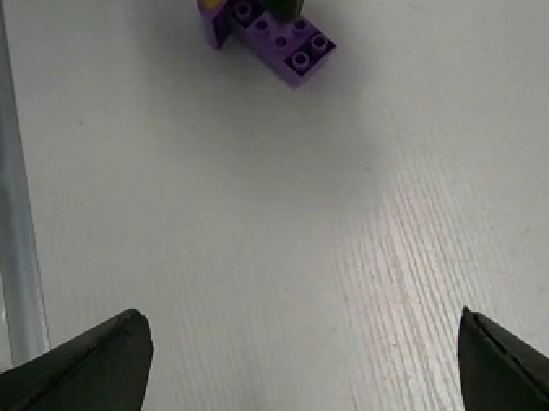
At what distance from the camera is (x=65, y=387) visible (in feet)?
0.339

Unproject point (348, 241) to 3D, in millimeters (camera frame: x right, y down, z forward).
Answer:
(43, 21, 365)

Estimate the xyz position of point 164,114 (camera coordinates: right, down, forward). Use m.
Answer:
(-0.065, -0.054, 0.395)

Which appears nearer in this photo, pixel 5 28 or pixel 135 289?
pixel 135 289

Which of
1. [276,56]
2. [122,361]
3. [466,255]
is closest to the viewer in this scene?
[122,361]

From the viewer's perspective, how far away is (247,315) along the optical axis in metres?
0.354

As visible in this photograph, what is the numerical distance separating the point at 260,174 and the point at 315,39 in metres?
0.087

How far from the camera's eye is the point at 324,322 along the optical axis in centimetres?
35.0

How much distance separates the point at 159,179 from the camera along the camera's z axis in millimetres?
382

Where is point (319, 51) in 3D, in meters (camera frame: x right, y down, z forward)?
(0.027, -0.090, 0.382)

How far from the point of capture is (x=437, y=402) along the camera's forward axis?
0.333 meters

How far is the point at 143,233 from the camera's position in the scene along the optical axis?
37.2 cm

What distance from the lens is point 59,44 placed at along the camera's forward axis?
16.30 inches

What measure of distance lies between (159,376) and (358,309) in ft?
0.375

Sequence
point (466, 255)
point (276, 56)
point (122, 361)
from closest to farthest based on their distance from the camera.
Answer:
point (122, 361) < point (466, 255) < point (276, 56)

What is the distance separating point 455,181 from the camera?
374mm

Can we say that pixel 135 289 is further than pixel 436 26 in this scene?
No

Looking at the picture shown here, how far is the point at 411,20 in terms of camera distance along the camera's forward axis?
0.410 metres

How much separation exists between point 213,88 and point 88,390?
30.5 cm

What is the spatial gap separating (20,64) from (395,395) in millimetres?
300

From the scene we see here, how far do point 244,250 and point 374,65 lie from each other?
0.467 feet

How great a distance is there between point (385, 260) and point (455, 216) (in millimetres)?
50

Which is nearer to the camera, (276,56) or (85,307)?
(85,307)
